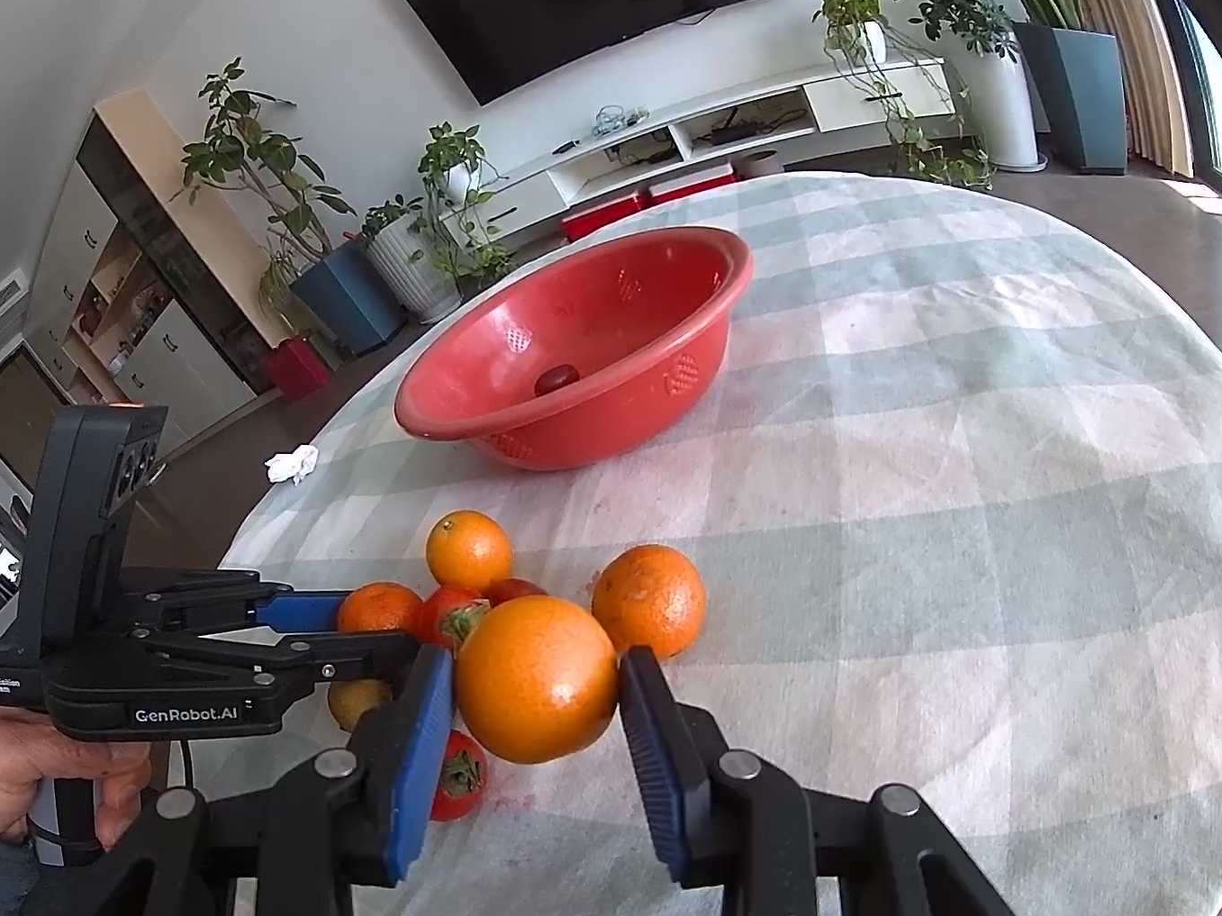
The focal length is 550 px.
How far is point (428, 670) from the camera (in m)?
0.110
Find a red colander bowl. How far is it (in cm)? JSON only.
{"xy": [634, 312], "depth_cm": 32.7}
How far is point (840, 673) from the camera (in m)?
0.138
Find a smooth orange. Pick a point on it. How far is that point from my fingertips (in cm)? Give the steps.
Where the fingertips would meet: pixel (538, 673), depth ≈ 12.9 cm
Smooth orange: pixel (534, 682), depth ≈ 11.2 cm
Forward = object depth - fingertip depth = 11.2 - 12.9 = -1.7 cm
Right of the fingertips ≈ -0.1 cm
Down from the fingertips ≈ -0.3 cm
Distance = √(forward² + right² + down²) = √((-1.7)² + (-0.1)² + (-0.3)²) = 1.7 cm
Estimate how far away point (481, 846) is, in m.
0.156
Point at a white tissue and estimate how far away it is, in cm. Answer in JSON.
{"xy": [289, 467], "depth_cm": 44.1}
